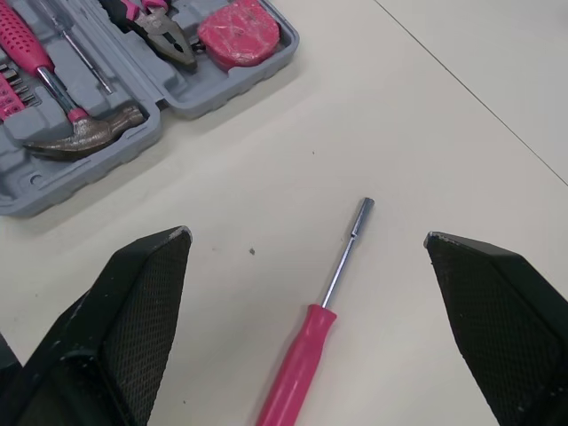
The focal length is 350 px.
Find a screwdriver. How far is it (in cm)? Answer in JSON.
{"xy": [290, 386], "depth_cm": 20.1}
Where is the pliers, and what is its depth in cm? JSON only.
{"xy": [148, 19], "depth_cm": 26.2}
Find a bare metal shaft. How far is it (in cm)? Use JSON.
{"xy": [367, 203], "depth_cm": 25.0}
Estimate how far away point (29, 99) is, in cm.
23.6
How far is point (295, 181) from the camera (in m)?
0.253
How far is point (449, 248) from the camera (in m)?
0.090
